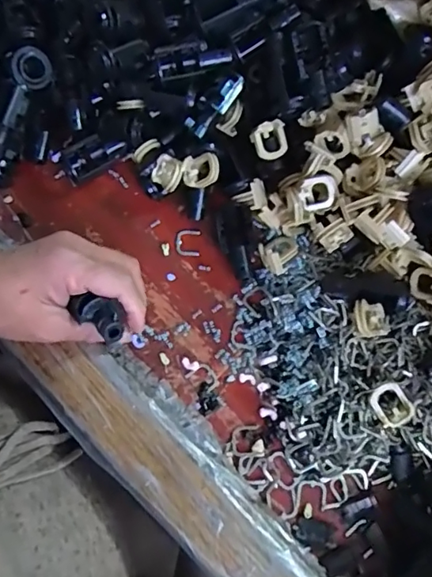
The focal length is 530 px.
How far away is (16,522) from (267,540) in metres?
0.144

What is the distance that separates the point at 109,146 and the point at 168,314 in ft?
0.428

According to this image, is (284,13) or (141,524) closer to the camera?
(284,13)

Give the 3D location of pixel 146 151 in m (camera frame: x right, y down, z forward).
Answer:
(-0.049, -0.099, 0.378)

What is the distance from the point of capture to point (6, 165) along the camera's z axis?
15.00 inches

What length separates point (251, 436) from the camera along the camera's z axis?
0.345 meters

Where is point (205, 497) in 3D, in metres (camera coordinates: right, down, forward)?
(-0.005, 0.126, 0.327)

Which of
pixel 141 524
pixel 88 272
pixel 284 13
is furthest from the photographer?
pixel 141 524

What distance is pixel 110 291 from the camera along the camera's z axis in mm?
314

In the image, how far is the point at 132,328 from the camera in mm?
332

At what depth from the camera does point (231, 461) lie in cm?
34.2

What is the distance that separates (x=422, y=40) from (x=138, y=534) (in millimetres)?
395

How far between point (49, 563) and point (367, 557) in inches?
7.32

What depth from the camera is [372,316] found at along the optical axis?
33.5cm

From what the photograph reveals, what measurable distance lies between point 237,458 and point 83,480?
104mm

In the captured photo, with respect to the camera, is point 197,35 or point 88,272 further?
point 197,35

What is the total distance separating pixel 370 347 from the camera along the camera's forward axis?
34.1 centimetres

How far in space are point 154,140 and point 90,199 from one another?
2.54 inches

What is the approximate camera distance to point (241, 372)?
0.357 m

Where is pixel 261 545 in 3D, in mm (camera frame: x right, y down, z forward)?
(28, 152, 321)

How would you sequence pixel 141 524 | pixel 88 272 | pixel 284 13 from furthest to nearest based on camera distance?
pixel 141 524, pixel 284 13, pixel 88 272

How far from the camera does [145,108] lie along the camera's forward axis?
36.9 centimetres

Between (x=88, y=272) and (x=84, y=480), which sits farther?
(x=84, y=480)
